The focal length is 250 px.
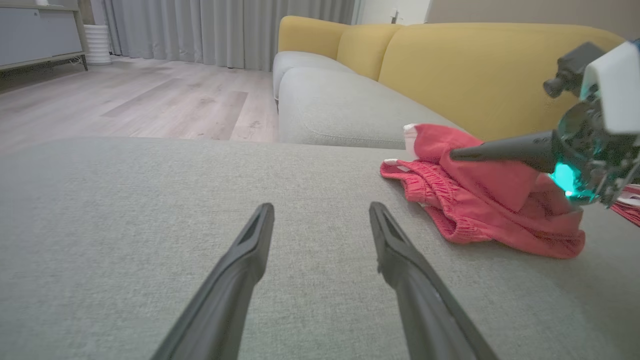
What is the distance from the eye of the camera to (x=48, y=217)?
193 millimetres

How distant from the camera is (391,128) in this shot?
639mm

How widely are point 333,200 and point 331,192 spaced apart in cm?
1.6

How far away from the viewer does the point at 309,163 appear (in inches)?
13.05

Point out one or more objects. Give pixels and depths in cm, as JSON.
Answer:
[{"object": "grey upholstered seat", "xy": [125, 199], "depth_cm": 22.2}, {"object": "garment", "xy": [500, 215], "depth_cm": 22.8}]

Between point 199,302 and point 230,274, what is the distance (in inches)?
0.42

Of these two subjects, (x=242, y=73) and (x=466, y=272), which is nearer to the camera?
(x=466, y=272)

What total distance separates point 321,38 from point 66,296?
2.861m

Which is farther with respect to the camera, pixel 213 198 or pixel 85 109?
pixel 85 109

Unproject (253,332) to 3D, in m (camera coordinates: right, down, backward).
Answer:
(-0.039, 0.084, -0.143)

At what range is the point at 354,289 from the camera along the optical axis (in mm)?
175

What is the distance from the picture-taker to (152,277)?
161 millimetres

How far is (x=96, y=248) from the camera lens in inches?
6.84

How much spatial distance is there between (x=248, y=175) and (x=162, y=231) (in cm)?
11.0

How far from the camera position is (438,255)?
212mm

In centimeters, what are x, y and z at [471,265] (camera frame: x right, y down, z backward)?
(13.2, 6.4, -20.8)

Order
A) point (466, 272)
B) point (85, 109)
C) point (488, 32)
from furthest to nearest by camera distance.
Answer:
1. point (85, 109)
2. point (488, 32)
3. point (466, 272)

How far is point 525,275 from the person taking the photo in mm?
207
